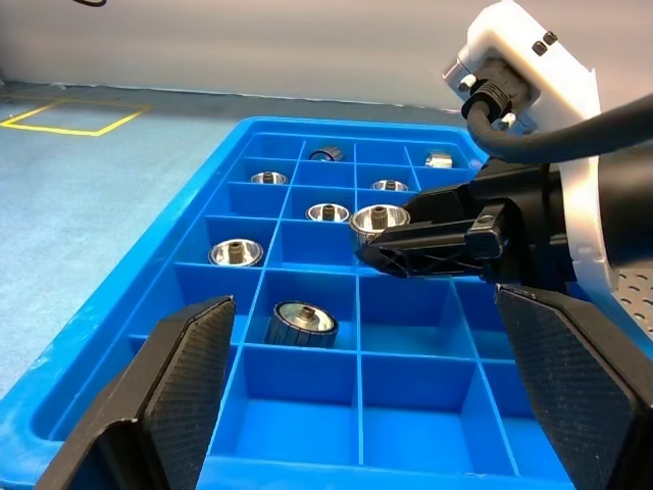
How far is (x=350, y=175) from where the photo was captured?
333 millimetres

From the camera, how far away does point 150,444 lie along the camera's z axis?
0.061 m

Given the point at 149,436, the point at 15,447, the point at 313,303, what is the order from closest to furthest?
the point at 149,436 → the point at 15,447 → the point at 313,303

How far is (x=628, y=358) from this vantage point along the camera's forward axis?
65 millimetres

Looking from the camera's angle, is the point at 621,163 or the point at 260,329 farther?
the point at 260,329

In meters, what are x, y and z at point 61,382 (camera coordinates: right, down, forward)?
(-0.089, 0.046, 0.134)

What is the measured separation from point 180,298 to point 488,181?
16.6 centimetres

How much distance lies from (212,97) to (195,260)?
494 millimetres

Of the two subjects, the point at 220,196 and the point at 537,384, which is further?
the point at 220,196

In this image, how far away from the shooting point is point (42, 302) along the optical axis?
0.806 ft

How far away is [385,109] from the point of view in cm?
65.3

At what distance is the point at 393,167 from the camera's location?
333 mm

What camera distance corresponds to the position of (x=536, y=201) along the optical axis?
0.139 m

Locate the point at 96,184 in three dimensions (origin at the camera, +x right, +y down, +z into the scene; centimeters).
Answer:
(-22.1, -6.0, 38.2)

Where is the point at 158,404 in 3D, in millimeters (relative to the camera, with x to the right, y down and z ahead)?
(-26, 25, 62)

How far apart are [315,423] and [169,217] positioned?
13.3cm

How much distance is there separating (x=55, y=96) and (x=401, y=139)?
56.9 centimetres

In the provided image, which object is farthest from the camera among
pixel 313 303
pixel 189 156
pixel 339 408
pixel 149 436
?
pixel 189 156

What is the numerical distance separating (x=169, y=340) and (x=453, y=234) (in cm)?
11.9

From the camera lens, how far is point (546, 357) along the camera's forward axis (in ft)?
0.267

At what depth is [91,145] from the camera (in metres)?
0.461

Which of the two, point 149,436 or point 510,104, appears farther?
point 510,104

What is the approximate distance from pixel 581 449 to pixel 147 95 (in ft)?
2.362
